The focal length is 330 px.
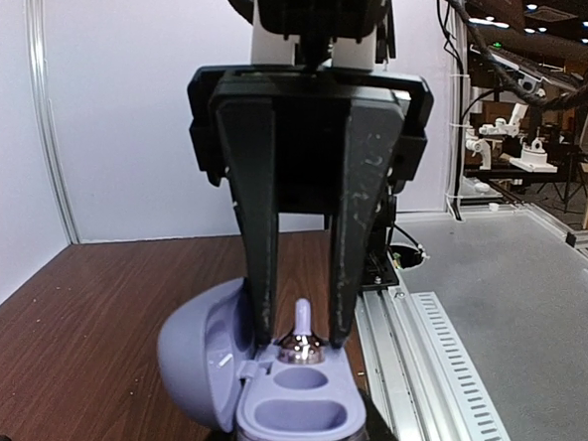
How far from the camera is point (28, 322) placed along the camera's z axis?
0.45m

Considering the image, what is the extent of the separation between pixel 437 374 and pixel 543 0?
579.6cm

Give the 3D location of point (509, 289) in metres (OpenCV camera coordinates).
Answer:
(0.348, 0.109, 0.455)

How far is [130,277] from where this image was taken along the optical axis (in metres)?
0.59

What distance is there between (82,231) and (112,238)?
10.2 cm

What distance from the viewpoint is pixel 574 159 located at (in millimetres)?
3052

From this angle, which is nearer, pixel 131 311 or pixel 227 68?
pixel 227 68

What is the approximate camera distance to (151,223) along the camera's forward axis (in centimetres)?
81.1

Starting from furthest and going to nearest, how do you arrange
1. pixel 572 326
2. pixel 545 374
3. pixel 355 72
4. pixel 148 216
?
1. pixel 148 216
2. pixel 572 326
3. pixel 545 374
4. pixel 355 72

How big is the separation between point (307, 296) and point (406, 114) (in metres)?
0.41

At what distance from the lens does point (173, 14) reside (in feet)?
2.05

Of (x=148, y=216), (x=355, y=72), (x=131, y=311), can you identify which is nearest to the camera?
(x=355, y=72)

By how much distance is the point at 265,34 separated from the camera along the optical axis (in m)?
0.12

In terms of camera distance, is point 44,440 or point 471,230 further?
point 471,230

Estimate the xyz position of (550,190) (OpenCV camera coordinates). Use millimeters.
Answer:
(3205, -405, 3314)

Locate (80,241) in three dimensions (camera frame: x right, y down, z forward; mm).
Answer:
(-622, 58, 838)

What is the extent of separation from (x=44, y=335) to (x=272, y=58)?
56.1cm

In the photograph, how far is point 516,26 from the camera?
577mm

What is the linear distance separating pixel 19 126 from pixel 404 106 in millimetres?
899

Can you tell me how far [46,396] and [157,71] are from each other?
2.215 feet

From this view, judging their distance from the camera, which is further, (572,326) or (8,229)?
(8,229)

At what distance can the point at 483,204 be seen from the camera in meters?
0.81

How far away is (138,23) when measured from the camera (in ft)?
2.06
